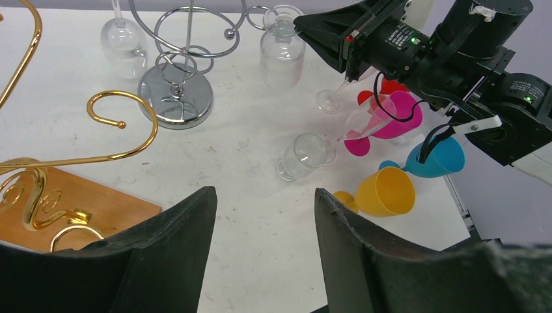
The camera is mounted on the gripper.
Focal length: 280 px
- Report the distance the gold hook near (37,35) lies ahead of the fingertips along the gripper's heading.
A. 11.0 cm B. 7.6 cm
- A
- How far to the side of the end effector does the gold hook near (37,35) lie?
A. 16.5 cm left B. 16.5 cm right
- A
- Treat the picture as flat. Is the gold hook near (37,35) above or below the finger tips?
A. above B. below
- A
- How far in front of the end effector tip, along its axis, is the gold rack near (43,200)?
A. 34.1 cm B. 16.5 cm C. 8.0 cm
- C
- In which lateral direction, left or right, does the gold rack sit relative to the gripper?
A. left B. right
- A
